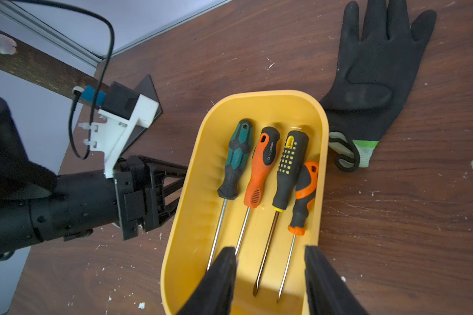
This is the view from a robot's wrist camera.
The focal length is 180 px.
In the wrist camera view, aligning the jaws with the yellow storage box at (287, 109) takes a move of 3 cm to the right and 3 cm up.
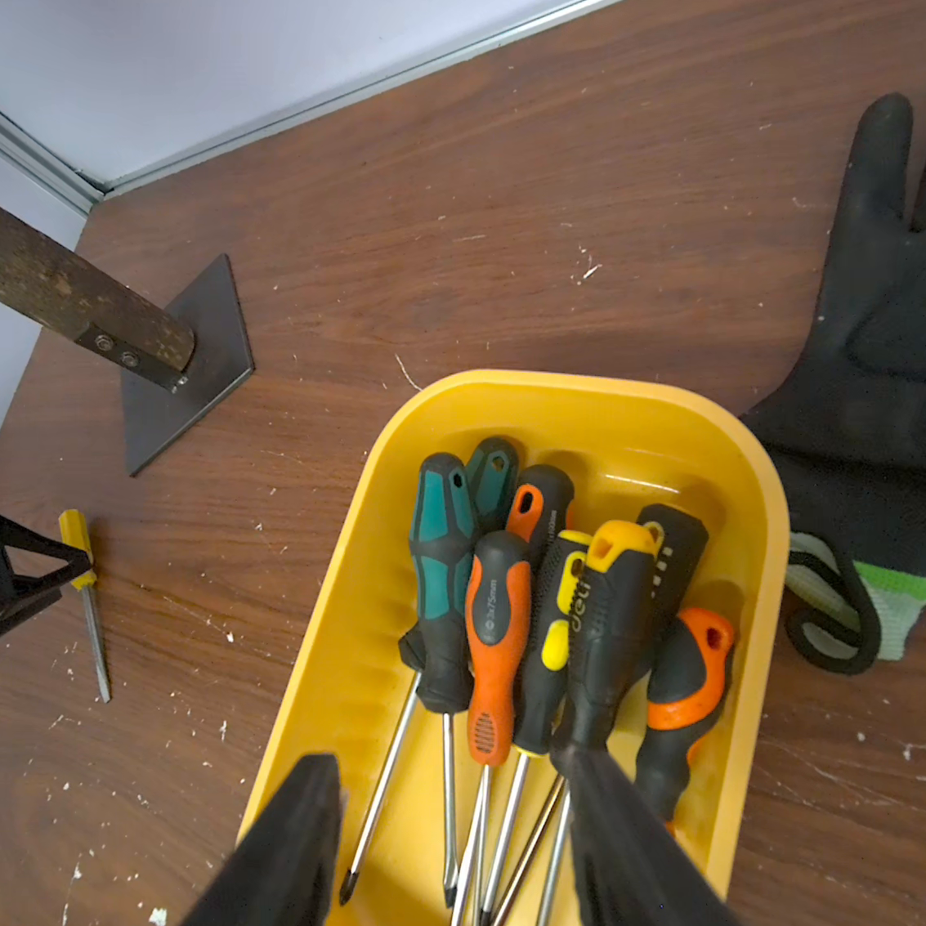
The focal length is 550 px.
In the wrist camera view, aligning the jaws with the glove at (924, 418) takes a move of 17 cm to the right and 2 cm up.
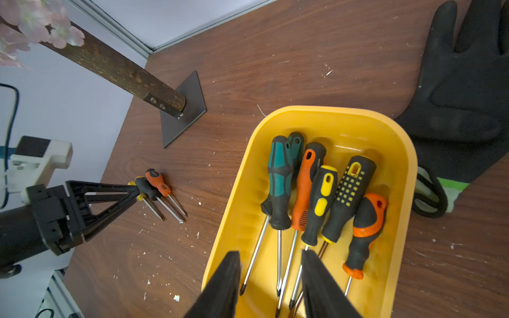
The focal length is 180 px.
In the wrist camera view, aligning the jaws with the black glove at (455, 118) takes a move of 18 cm to the right and 5 cm up.
